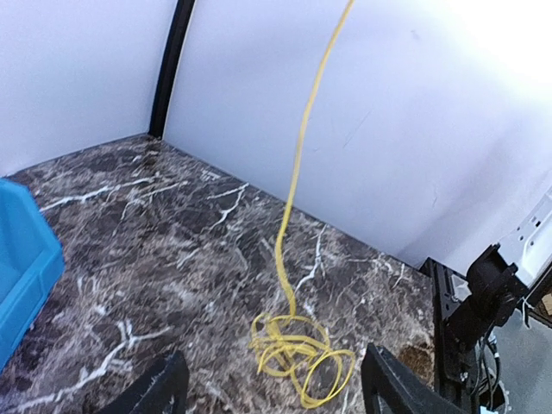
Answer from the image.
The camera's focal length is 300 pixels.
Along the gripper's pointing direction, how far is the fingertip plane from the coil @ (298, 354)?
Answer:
Estimated 5.5in.
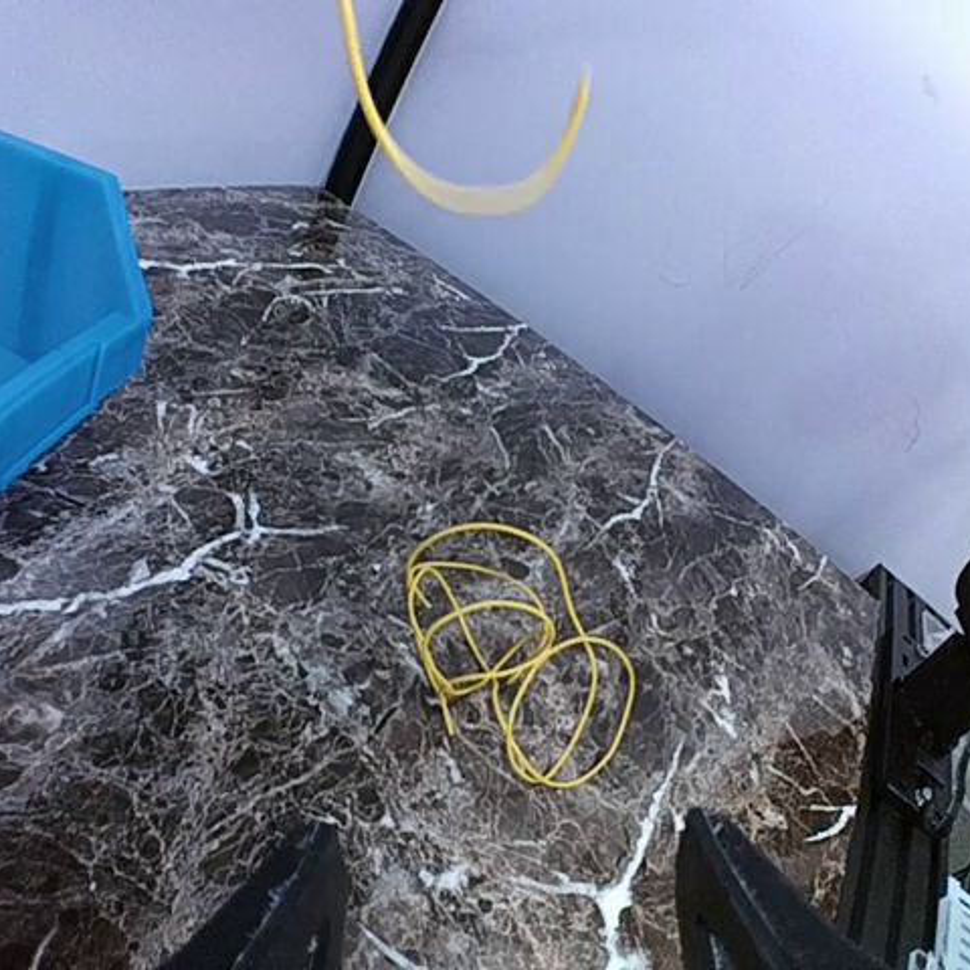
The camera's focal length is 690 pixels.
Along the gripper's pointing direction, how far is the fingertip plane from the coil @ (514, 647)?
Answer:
Estimated 7.8in.
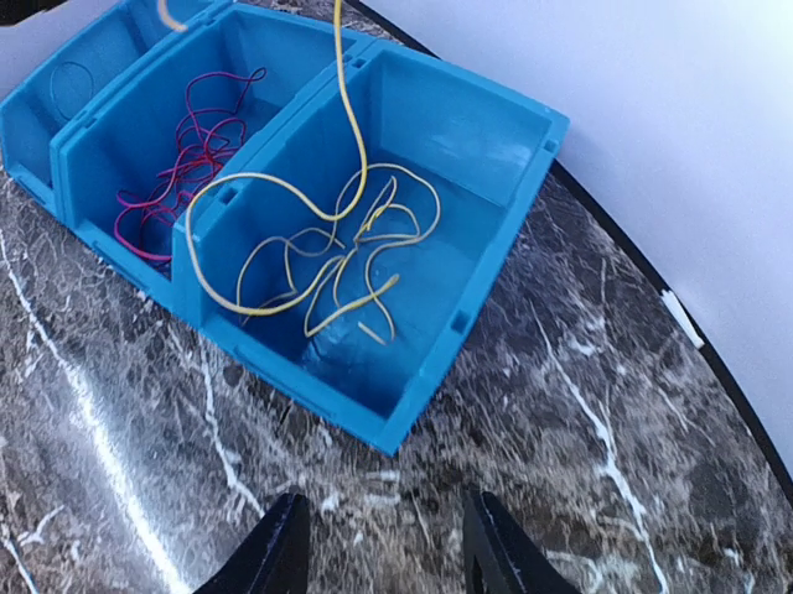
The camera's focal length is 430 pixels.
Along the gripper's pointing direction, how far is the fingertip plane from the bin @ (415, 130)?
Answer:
Estimated 11.7in.
